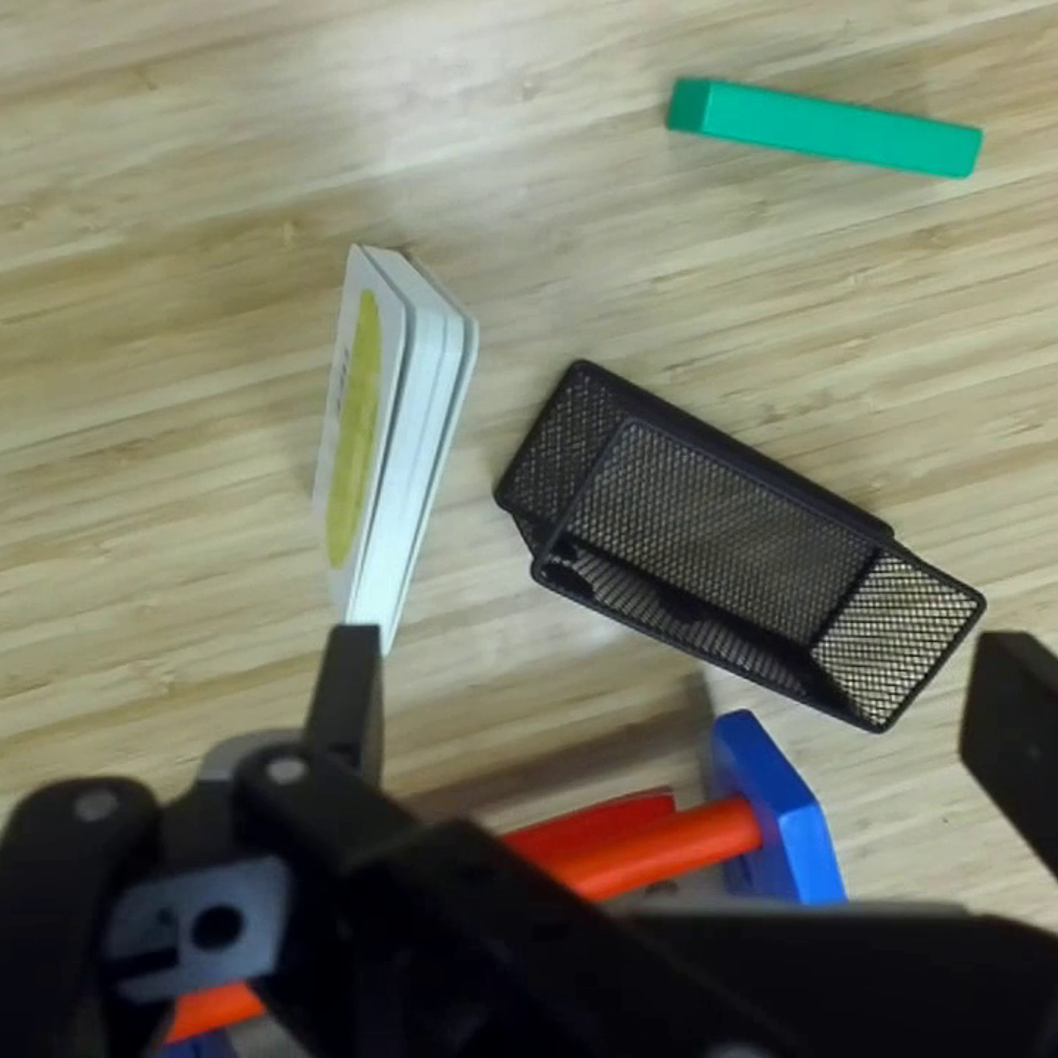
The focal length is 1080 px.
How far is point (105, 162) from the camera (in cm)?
31.4
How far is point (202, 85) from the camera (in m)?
0.31
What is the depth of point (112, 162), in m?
0.31
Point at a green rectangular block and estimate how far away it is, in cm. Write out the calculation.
Position in the image: (719, 108)
Edge pixels: (671, 100), (976, 156)
Size in the image = √((976 − 671)² + (156 − 100)²) = 310 px
Real size ≈ 9.4 cm
Depth = focal length × real size ÷ size in the image = 1080 × 9.4 ÷ 310 = 32.7 cm
